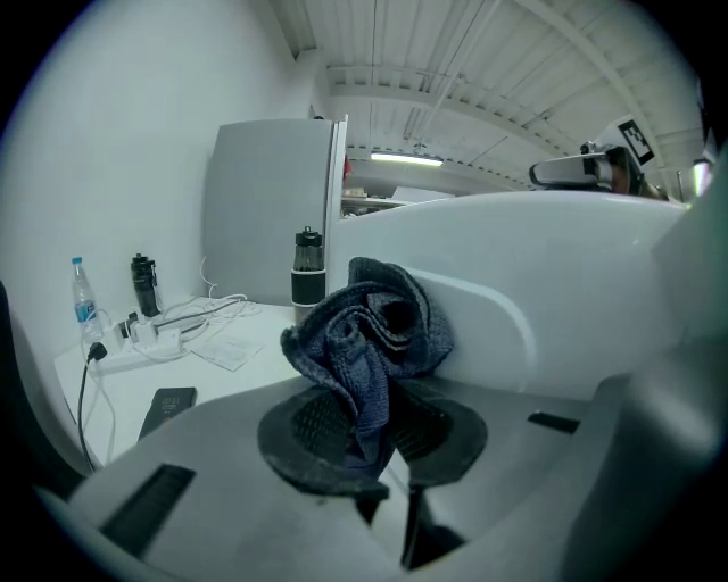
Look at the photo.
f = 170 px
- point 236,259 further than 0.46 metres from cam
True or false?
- True
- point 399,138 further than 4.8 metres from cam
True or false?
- False
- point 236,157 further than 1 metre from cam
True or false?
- False
